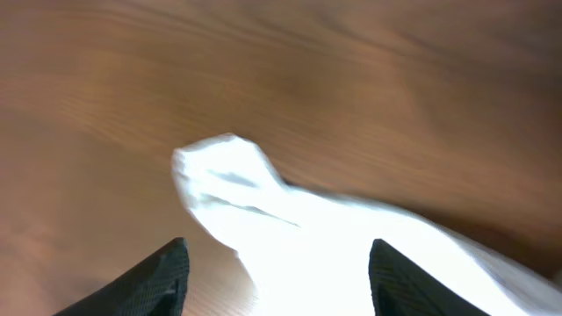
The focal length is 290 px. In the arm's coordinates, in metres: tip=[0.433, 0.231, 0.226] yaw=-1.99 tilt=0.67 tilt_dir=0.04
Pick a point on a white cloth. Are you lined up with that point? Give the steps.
White cloth: pixel (301, 233)
Where the gripper would land, going straight down: (349, 221)
Gap right in the image ~ -0.055 m
Gap up in the image ~ -0.016 m
Image right, in the arm's axes = (cos(yaw), sin(yaw)) = (cos(-1.99), sin(-1.99)) = (-0.407, -0.913)
Image up, in the arm's axes = (-sin(yaw), cos(yaw)) = (0.913, -0.407)
Move = gap right * image right + gap up * image up = -0.055 * (-0.407, -0.913) + (-0.016) * (0.913, -0.407) = (0.008, 0.057) m
New position = tip + move = (0.433, 0.231) + (0.008, 0.057) = (0.441, 0.288) m
Distance to move = sqrt(0.008**2 + 0.057**2) = 0.058 m
Lined up (within 0.02 m)? 0.058 >= 0.02, so no
